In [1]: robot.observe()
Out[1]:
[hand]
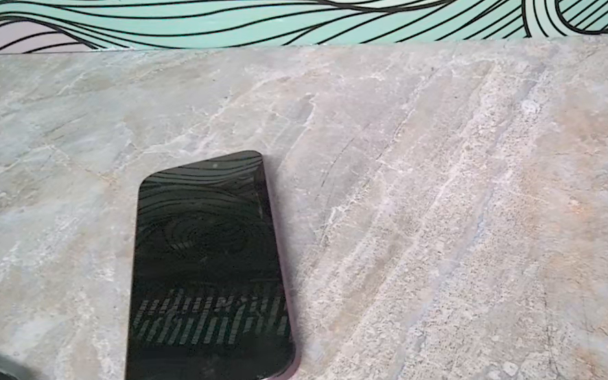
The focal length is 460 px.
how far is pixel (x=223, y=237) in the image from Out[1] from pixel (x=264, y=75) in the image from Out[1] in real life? 17.0 cm
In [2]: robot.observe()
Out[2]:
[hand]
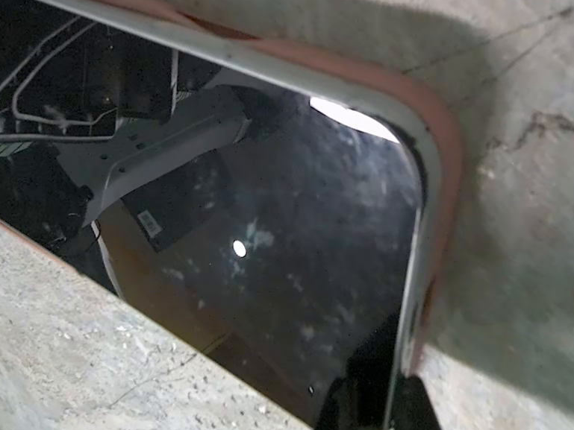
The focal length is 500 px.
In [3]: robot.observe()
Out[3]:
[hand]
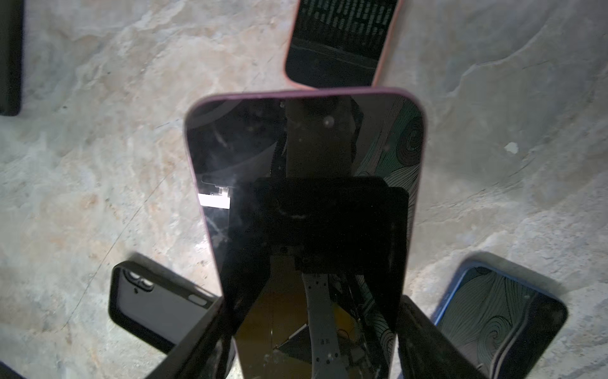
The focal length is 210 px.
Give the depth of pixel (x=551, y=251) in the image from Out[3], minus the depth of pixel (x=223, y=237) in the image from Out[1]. -10.2 cm
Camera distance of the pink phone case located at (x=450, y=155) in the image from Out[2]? 8.4 cm
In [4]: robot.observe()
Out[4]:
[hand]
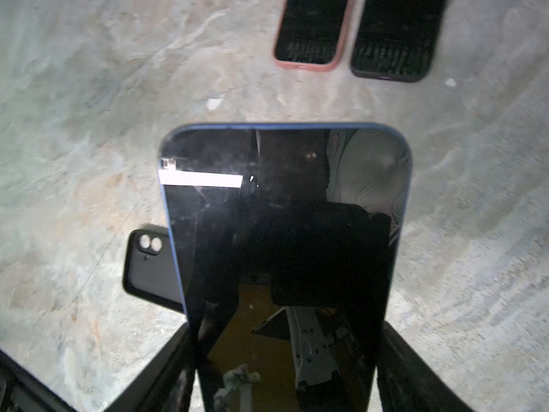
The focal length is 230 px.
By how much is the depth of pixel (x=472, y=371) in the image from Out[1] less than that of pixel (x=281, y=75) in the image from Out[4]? 7.9 cm
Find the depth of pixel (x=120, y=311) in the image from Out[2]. 17.5 cm
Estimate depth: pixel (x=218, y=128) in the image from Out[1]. 35.1 cm
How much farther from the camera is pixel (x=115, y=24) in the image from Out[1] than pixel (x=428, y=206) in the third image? 32.5 cm
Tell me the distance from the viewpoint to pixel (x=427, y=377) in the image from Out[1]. 18.1 cm
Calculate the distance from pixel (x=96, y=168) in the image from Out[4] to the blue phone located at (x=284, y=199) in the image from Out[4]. 36.7 cm
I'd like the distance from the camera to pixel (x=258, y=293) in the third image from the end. 11.2 cm
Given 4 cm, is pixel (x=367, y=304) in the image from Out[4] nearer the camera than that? no
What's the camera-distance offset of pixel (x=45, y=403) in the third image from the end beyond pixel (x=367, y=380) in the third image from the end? 13.3 cm
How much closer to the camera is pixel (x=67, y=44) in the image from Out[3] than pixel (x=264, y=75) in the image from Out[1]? 17.5 cm
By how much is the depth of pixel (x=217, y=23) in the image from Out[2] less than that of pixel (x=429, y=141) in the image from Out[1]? 19.0 cm
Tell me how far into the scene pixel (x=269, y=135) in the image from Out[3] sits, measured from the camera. 6.6 cm
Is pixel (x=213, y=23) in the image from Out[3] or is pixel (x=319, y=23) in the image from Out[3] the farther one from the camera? pixel (x=213, y=23) in the image from Out[3]
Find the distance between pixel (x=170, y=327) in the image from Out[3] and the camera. 23.1 cm
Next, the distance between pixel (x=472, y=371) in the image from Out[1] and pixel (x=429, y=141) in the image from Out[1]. 15.5 cm
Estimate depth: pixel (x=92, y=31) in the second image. 11.0 cm
